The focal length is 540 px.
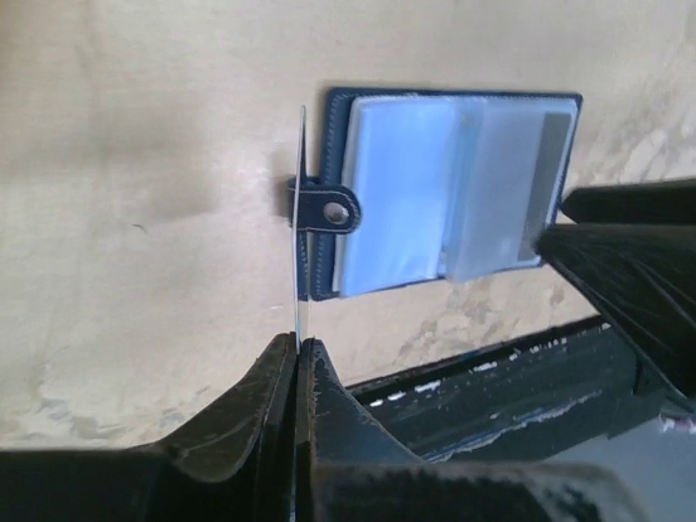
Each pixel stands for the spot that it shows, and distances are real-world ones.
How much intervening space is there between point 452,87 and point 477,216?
70mm

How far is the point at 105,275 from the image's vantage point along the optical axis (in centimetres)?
22.3

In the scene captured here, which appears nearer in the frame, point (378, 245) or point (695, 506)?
point (378, 245)

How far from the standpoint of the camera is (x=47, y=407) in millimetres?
235

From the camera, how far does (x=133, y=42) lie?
193 mm

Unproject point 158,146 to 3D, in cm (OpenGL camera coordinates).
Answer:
(-7.6, 4.5, -21.2)

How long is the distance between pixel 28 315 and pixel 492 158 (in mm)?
229

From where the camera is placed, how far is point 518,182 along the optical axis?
0.981 feet

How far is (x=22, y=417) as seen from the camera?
0.758 feet

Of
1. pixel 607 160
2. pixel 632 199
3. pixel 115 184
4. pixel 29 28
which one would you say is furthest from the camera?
pixel 607 160

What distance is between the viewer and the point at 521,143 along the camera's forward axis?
0.29 m

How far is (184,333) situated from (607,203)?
0.650ft

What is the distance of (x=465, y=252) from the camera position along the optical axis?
0.987 feet

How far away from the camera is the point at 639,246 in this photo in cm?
19.9

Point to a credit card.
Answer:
[298, 271]

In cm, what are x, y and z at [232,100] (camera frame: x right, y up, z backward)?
(-4.7, 6.5, -21.8)

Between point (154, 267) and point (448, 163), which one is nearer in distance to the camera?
point (154, 267)

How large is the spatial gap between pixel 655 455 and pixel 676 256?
429 mm
